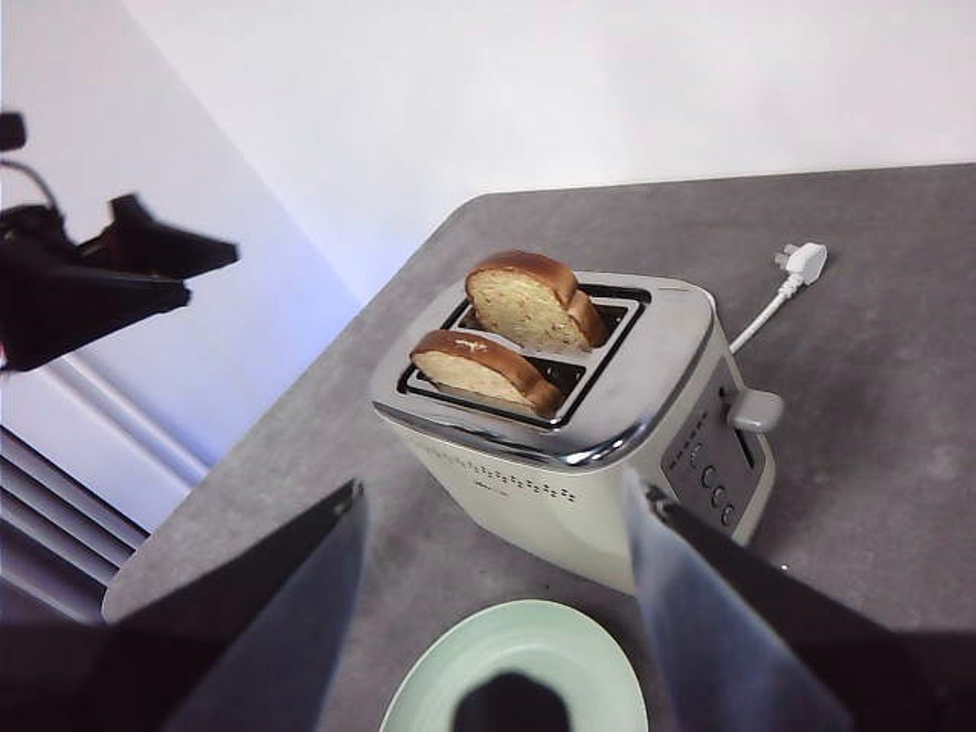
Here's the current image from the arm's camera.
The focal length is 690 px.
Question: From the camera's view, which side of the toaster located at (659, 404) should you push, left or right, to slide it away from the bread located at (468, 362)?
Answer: left

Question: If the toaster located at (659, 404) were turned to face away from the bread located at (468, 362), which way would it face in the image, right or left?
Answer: right

